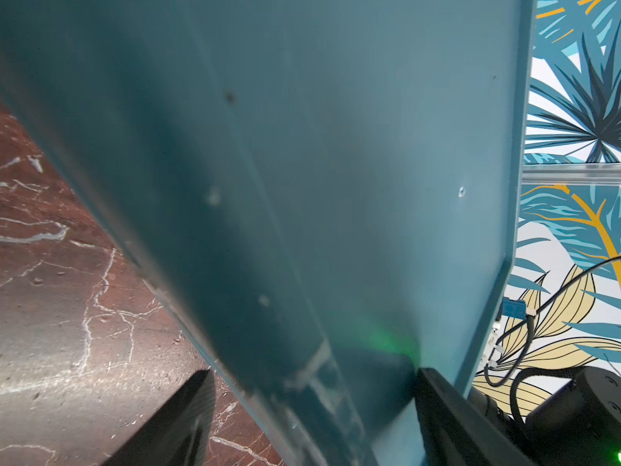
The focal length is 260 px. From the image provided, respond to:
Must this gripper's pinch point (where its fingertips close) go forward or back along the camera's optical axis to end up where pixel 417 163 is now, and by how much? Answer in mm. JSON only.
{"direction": "back", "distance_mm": 25}

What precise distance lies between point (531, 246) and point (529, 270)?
0.055 meters

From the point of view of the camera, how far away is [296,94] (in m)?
0.045

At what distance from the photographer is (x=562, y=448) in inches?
7.11

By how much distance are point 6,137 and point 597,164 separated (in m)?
0.927

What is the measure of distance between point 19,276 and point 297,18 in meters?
0.244

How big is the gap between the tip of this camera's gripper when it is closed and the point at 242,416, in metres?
0.294

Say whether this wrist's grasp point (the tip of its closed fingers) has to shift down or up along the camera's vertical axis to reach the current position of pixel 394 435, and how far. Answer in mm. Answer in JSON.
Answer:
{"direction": "down", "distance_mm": 23}

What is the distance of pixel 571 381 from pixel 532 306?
501 mm

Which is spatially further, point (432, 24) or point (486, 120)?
point (486, 120)

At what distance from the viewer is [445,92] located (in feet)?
0.244

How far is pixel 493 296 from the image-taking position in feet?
0.548

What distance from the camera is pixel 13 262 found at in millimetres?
174

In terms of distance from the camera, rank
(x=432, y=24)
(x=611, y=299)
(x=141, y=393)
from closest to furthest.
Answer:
(x=432, y=24) → (x=141, y=393) → (x=611, y=299)

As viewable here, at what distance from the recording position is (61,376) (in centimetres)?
19.9

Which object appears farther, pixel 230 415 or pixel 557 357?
pixel 557 357

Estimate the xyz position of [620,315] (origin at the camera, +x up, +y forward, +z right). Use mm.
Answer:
(-151, 501, 604)

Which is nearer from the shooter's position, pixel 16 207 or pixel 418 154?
pixel 418 154

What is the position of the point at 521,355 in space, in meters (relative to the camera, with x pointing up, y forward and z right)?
(-0.245, 0.554, 0.452)

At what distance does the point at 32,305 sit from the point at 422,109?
264mm

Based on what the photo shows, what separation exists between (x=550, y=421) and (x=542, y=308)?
0.502m

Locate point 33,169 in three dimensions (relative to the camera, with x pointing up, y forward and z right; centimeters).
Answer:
(4.0, 17.4, -18.5)

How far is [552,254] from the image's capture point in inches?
23.21

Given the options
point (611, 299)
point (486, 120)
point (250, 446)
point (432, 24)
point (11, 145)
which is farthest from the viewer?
point (611, 299)

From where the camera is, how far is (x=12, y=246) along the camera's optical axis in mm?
173

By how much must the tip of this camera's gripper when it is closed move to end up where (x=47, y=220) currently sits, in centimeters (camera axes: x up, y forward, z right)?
(5.8, 8.6, -18.4)

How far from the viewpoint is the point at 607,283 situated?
524mm
